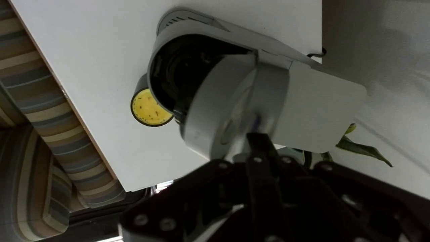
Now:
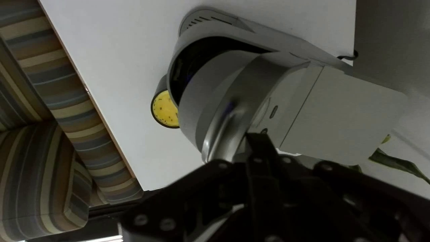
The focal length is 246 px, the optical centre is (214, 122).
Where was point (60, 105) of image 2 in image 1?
[35, 108]
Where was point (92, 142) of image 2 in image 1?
[71, 144]
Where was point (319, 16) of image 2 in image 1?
[290, 17]
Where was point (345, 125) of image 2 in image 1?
[313, 114]
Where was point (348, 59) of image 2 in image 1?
[317, 57]
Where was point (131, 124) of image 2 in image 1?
[111, 125]
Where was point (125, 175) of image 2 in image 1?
[106, 177]
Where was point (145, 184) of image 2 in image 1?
[127, 186]
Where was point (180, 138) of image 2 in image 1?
[161, 137]
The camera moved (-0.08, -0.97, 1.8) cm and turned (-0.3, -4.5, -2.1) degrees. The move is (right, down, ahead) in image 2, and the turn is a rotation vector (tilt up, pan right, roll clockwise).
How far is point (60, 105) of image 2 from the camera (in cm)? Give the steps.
In image 1: (35, 108)
Lens distortion: small
Without the rotation = (35, 108) rotated by (0.3, 4.5, 2.1) degrees = (64, 102)
Shift in x = 64 - 60 = 4 px, too small to triangulate
Depth by eye ≈ 63.5 cm
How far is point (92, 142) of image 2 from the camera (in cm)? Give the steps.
In image 1: (71, 144)
Lens distortion: small
Without the rotation = (71, 144) rotated by (0.3, 4.5, 2.1) degrees = (95, 137)
Shift in y = 137 - 142 = -5 px, too small to triangulate
Depth by eye ≈ 69.6 cm
